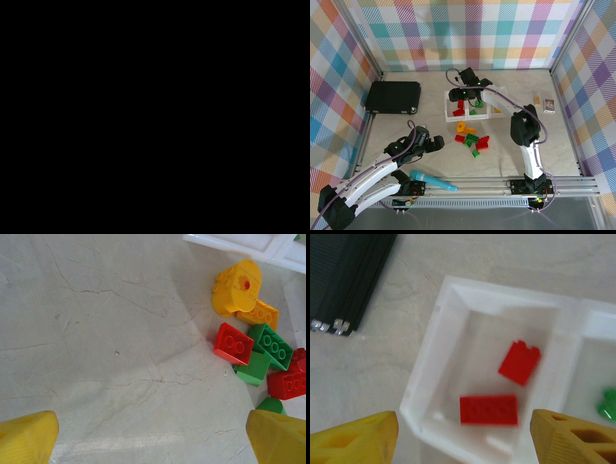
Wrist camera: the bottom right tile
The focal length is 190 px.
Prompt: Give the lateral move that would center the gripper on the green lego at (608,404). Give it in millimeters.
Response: Right: 139 millimeters

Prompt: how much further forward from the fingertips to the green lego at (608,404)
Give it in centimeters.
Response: Roughly 6.9 centimeters

